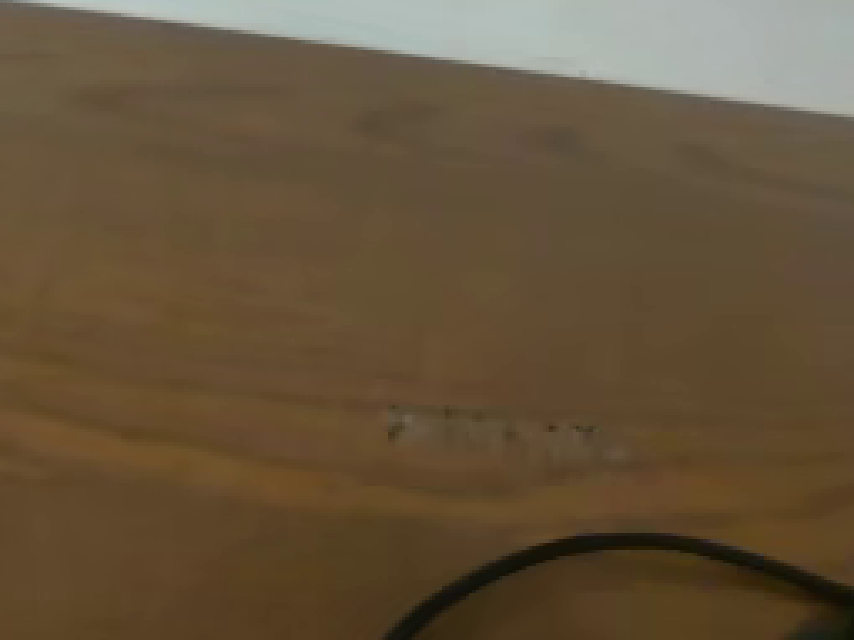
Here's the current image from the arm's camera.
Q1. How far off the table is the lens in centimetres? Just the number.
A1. 24.2

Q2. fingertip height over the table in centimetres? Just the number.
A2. 16.3

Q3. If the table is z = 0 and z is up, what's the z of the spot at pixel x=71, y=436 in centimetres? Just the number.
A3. 0.0

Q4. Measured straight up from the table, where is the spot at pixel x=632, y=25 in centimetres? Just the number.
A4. 3.4

